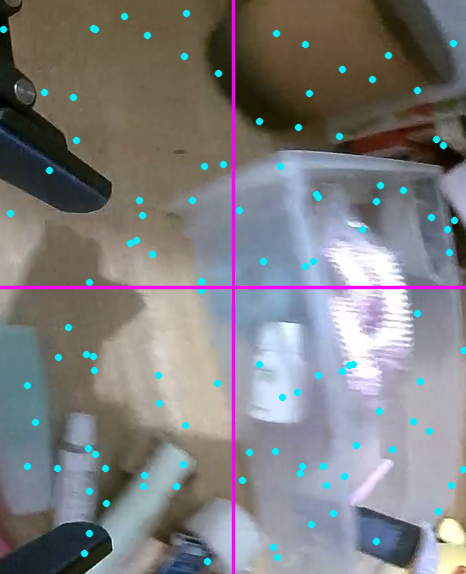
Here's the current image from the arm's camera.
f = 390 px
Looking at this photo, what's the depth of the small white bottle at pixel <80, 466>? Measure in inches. 5.1
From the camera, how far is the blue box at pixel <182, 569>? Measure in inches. 6.0
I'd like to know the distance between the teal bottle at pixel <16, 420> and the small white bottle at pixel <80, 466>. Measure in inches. 1.2
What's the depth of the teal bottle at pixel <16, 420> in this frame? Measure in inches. 4.7
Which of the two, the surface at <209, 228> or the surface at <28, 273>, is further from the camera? surface at <209, 228>
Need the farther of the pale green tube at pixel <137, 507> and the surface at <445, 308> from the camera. surface at <445, 308>
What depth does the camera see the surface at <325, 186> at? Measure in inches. 5.6
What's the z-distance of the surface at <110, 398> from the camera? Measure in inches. 6.2
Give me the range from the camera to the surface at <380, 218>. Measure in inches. 10.6
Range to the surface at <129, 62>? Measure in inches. 6.9
